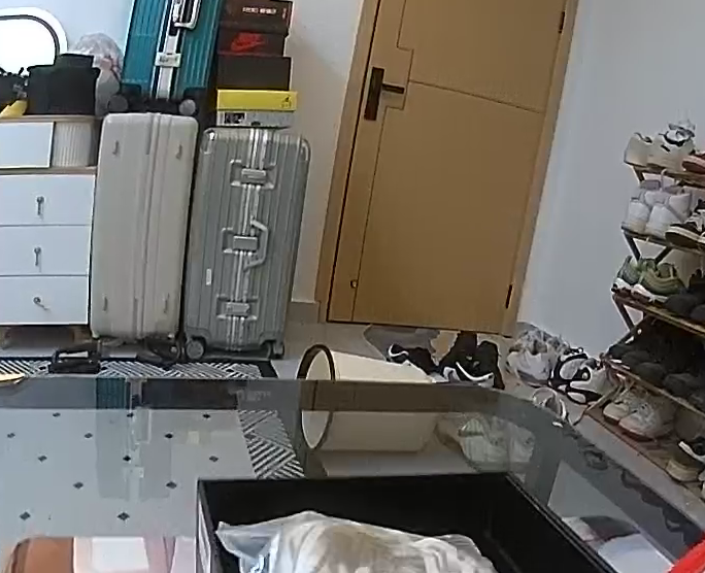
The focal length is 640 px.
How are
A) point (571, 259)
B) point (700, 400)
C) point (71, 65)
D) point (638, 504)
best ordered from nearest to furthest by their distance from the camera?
point (638, 504) → point (700, 400) → point (71, 65) → point (571, 259)

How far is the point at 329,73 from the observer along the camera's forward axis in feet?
7.797

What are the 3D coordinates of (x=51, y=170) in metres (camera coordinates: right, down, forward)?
(-0.903, -0.391, 1.756)

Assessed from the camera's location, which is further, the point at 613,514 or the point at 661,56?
the point at 661,56

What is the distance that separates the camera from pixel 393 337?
2512 mm

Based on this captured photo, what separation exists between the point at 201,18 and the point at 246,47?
0.684ft

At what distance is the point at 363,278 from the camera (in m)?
2.625

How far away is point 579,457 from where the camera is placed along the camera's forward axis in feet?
1.885

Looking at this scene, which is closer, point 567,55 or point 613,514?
point 613,514

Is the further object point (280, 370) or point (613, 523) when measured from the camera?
point (280, 370)

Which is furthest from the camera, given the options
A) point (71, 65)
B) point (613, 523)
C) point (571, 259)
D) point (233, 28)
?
point (571, 259)

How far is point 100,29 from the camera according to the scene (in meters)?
2.047

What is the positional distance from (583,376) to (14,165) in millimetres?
1958

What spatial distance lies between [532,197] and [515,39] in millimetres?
719

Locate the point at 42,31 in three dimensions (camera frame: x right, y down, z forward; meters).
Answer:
(-1.086, -0.965, 1.947)

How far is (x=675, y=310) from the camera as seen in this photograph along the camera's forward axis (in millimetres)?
1660

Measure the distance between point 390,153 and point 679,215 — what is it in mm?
1209

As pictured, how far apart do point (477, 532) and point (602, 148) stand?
237.8cm

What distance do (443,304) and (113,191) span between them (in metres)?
1.509

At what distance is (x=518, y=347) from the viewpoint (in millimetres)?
2451

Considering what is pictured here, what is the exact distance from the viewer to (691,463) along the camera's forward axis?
1554 millimetres

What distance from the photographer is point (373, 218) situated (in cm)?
257.8

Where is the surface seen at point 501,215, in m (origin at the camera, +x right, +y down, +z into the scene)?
(0.643, -0.325, 2.735)
